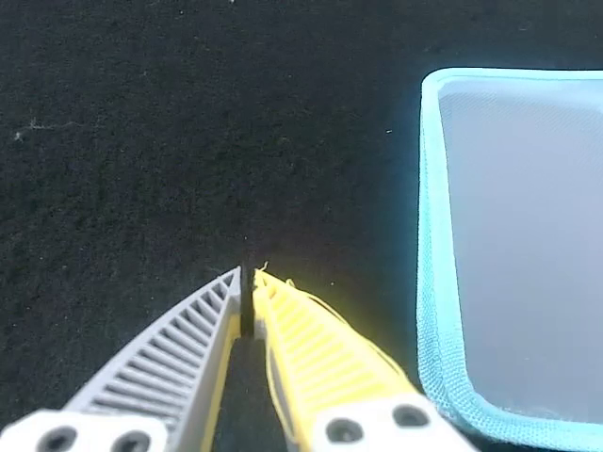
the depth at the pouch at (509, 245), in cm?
approximately 22.4 centimetres
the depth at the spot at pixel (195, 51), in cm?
approximately 34.6 centimetres
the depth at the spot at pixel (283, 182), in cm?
approximately 25.8 centimetres
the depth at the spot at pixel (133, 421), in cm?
approximately 7.1 centimetres
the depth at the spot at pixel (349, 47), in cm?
approximately 34.3 centimetres
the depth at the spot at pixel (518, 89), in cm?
approximately 28.3 centimetres
